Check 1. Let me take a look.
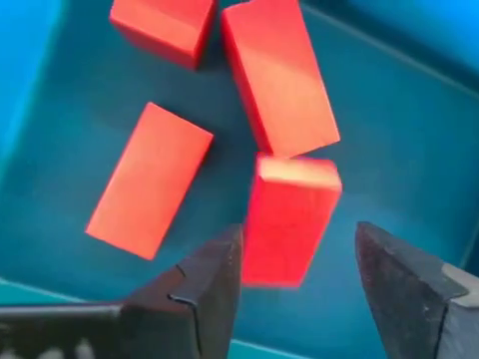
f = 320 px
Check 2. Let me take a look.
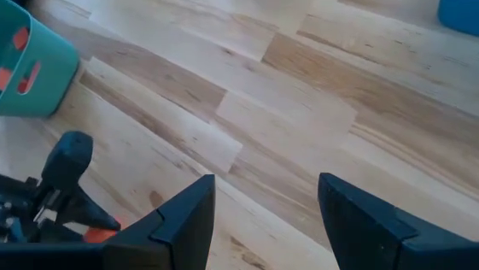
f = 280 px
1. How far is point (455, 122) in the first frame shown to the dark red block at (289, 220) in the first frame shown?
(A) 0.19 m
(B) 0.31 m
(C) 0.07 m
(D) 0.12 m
(D)
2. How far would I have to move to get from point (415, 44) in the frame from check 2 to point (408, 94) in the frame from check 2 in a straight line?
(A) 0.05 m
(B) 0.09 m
(A)
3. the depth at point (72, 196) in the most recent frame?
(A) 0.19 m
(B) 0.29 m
(B)
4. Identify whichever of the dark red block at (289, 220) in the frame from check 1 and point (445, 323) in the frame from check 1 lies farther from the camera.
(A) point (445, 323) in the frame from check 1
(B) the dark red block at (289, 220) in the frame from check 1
(B)
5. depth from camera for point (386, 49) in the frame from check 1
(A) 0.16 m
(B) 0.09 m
(A)
